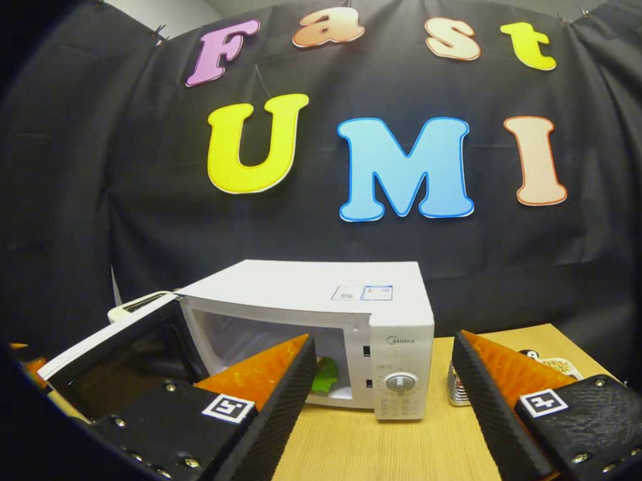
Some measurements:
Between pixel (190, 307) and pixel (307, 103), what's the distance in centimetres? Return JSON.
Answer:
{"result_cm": 64.5}
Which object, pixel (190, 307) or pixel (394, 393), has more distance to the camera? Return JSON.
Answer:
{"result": "pixel (190, 307)"}
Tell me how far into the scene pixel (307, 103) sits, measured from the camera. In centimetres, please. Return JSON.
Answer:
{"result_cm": 68.2}
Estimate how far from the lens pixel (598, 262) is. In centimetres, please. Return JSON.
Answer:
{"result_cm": 50.0}
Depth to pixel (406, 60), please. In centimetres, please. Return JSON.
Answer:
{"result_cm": 61.3}
